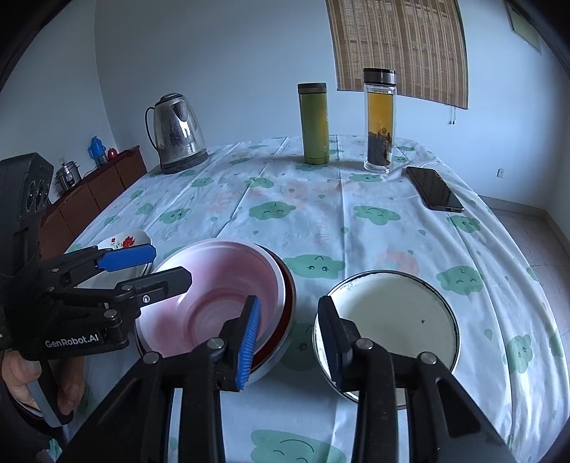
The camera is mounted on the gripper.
1. Would the spot at pixel (192, 290) be more than 0.1 meters from the camera in this shot? Format: JSON
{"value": true}
2. Range to the spot at pixel (429, 286), in m? Roughly is fine. Format: JSON
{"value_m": 0.14}
3. Which is at less depth: the spot at pixel (380, 358) or the spot at pixel (389, 196)? Format: JSON
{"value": "spot at pixel (380, 358)"}
4. Kindly provide the distance between the spot at pixel (380, 358) and the spot at pixel (127, 93). Use m. Roughly is fine. Format: JSON
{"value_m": 2.77}
5. The spot at pixel (290, 317) is how far from the camera, in m? Roughly is fine. Format: JSON
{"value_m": 0.13}
